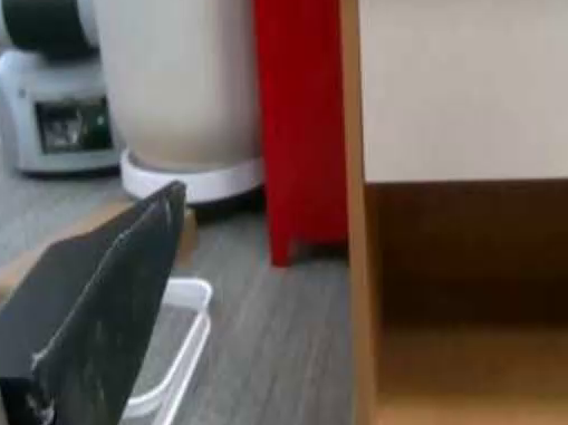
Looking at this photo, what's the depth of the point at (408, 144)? Estimated at 39.8 cm.
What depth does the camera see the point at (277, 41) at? Looks like 86.6 cm.
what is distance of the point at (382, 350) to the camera Roughly 62.3 cm.
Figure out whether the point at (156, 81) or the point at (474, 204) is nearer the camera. The point at (474, 204), I think.
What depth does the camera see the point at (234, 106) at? It's roughly 104.3 cm from the lens.
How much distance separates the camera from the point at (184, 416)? Approximately 69.7 cm.
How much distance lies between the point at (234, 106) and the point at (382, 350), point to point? About 53.9 cm apart.
